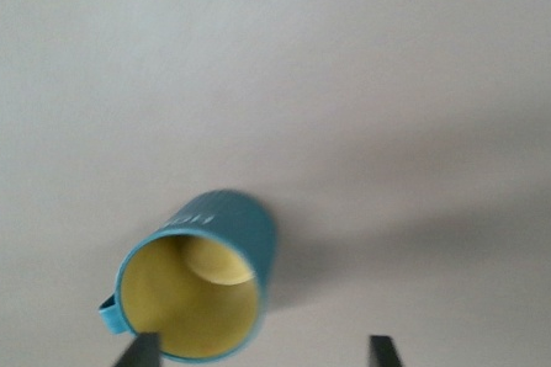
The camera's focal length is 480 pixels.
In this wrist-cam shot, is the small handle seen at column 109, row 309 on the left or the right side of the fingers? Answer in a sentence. To center on the small handle seen at column 109, row 309, the arm must translate left.
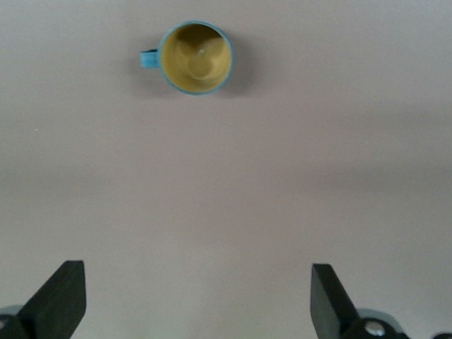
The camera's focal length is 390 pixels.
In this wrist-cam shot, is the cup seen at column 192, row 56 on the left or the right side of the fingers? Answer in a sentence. To center on the cup seen at column 192, row 56, the arm must translate left.
